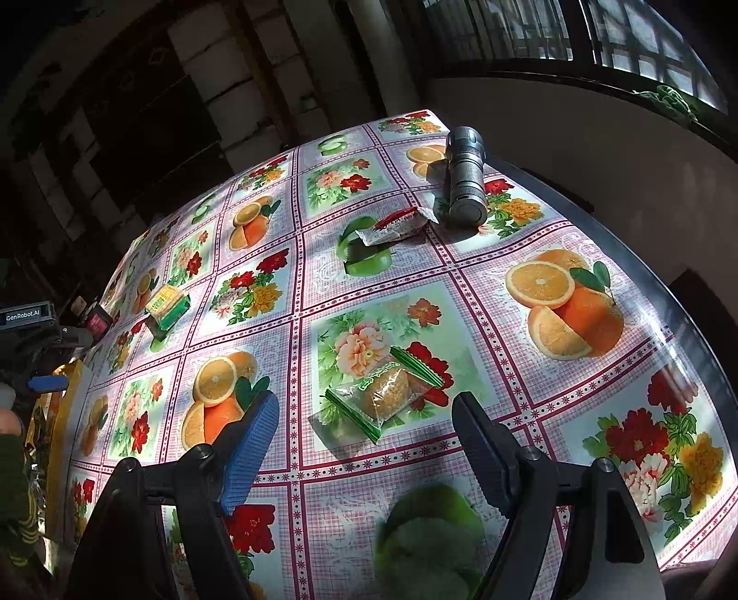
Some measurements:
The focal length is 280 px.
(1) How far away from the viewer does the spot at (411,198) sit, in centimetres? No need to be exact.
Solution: approximately 27 cm
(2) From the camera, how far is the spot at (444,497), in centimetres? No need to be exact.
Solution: approximately 10 cm
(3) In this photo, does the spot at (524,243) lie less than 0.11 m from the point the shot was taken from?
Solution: nope
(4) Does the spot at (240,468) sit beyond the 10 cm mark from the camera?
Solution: nope
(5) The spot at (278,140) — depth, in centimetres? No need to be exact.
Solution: approximately 192 cm
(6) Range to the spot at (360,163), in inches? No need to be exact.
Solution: approximately 13 in
